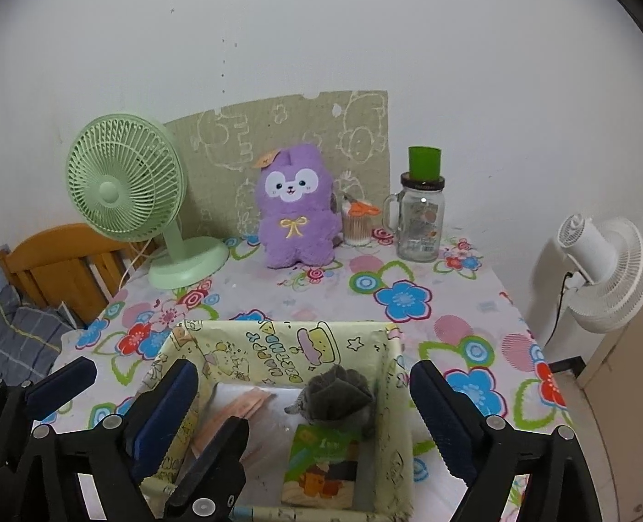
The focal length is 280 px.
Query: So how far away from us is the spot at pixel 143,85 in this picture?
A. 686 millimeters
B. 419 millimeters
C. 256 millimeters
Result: B
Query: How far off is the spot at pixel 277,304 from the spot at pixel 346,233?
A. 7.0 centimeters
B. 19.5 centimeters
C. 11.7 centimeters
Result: B
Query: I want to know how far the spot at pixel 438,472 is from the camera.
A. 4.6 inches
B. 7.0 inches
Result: B
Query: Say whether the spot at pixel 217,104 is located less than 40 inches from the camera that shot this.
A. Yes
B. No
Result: A
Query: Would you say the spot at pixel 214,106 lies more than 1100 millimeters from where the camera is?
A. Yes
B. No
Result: B
